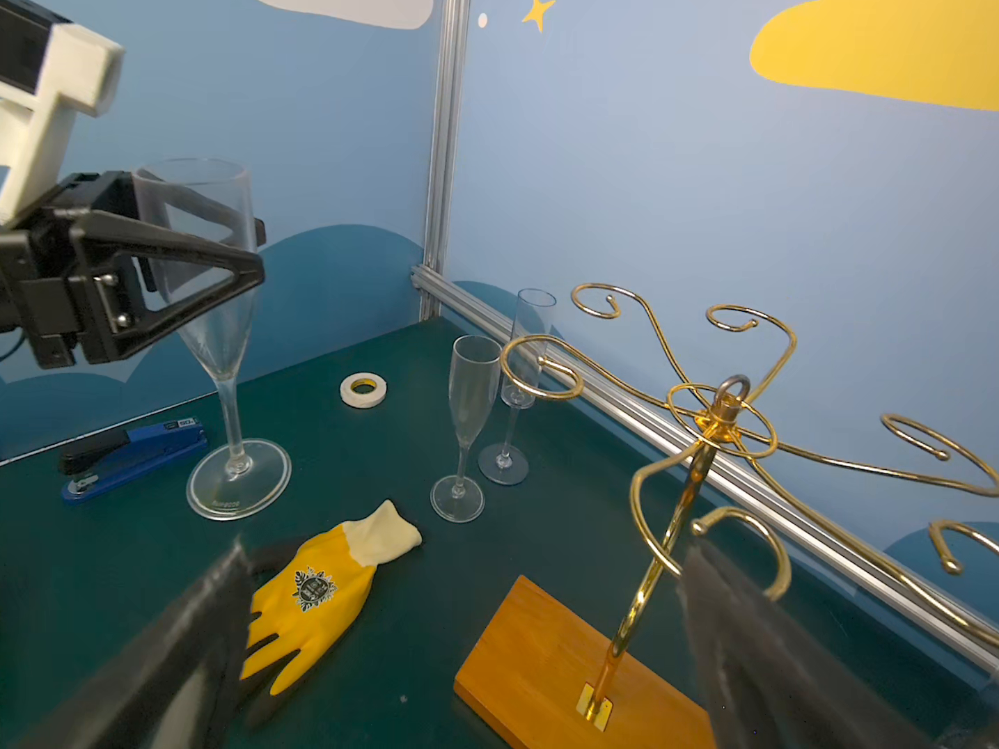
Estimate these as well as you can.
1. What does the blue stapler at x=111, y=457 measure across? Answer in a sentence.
To grasp the blue stapler at x=111, y=457, the gripper must open about 6.2 centimeters.
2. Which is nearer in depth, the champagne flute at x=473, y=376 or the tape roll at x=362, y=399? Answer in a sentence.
Checking the champagne flute at x=473, y=376 against the tape roll at x=362, y=399, the one with less depth is the champagne flute.
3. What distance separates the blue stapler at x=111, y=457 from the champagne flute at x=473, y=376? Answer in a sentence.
The estimated distance from the champagne flute at x=473, y=376 to the blue stapler at x=111, y=457 is 46.6 centimeters.
